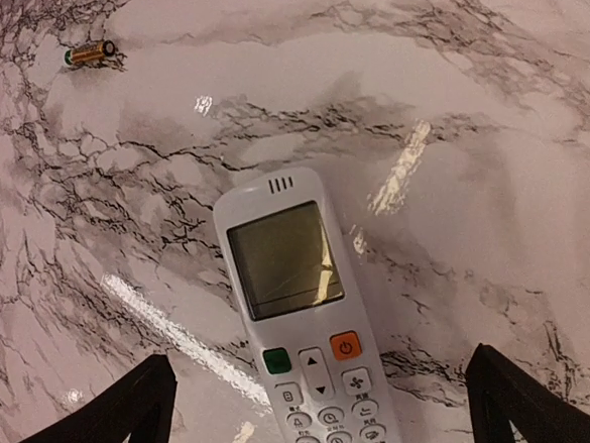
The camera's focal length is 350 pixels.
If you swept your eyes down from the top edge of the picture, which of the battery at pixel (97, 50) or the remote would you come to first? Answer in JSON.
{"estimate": "the battery"}

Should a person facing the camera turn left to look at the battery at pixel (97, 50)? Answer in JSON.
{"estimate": "no"}

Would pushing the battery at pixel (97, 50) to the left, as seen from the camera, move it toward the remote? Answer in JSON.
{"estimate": "no"}

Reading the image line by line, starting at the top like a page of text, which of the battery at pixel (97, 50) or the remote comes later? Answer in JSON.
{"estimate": "the remote"}

